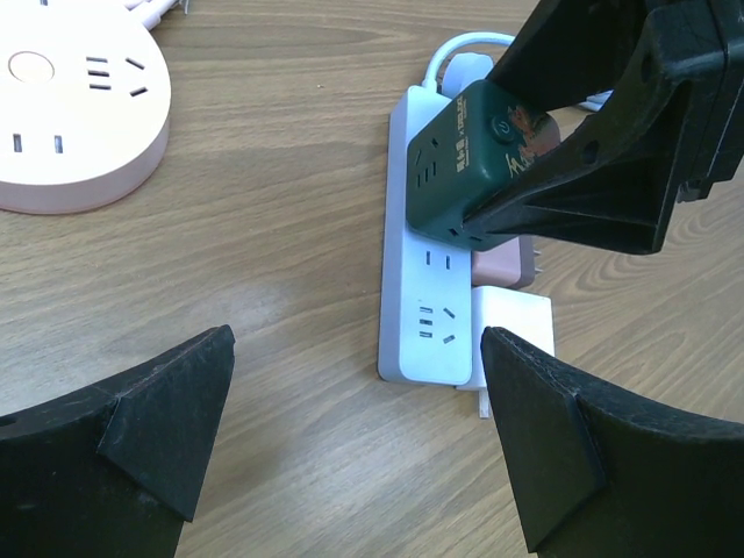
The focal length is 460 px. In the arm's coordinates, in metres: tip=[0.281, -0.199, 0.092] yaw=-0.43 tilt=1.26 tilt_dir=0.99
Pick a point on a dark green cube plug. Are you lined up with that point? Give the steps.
Dark green cube plug: pixel (486, 136)
Where the gripper would land if lowered straight down: (289, 370)
Offset right in the image ~ 0.054 m
Offset up in the image ~ 0.087 m
Image right, in the arm's axes = (cos(yaw), sin(yaw)) = (cos(-0.43), sin(-0.43)) = (0.909, -0.417)
Image up, in the arm's axes = (-sin(yaw), cos(yaw)) = (0.417, 0.909)
Move = offset right * image right + offset up * image up = 0.054 * (0.909, -0.417) + 0.087 * (0.417, 0.909) = (0.085, 0.057) m
Goal = tip + move = (0.281, -0.199) + (0.085, 0.057) = (0.366, -0.142) m
Distance to move = sqrt(0.085**2 + 0.057**2) = 0.102 m
Lined up (within 0.02 m)? 0.102 >= 0.02, so no
